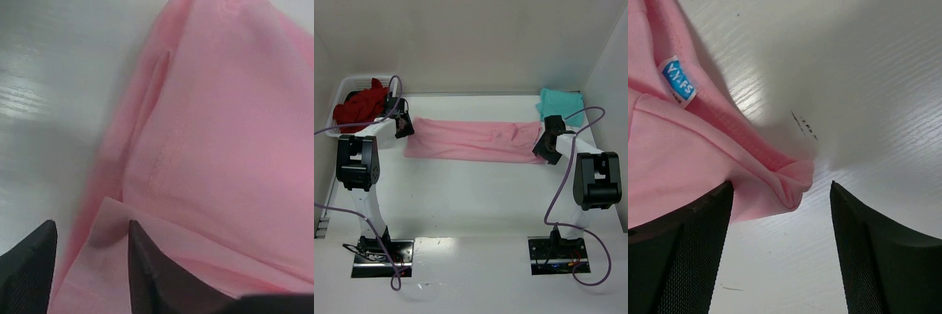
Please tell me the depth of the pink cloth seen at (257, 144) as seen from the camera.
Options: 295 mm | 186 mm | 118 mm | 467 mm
186 mm
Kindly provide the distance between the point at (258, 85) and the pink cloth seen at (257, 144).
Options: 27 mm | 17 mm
27 mm
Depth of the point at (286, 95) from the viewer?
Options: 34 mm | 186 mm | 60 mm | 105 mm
186 mm
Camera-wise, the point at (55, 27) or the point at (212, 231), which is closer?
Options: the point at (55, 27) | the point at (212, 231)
the point at (55, 27)
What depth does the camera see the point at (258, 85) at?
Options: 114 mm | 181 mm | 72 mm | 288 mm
181 mm
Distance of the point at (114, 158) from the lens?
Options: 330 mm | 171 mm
171 mm
